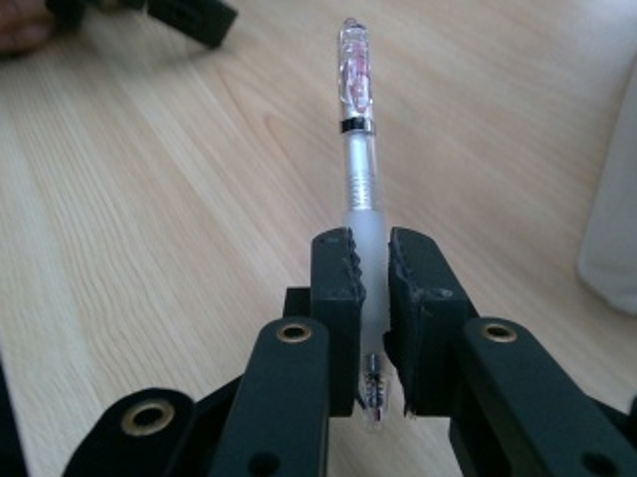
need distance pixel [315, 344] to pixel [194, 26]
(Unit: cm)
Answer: 20.4 centimeters.
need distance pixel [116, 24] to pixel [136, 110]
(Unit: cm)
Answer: 9.2 centimeters.
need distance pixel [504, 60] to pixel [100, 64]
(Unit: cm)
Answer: 21.2 centimeters.
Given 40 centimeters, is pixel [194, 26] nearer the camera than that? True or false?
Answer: True.
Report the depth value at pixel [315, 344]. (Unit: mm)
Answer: 68 millimeters.
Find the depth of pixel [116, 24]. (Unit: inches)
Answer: 10.3 inches.
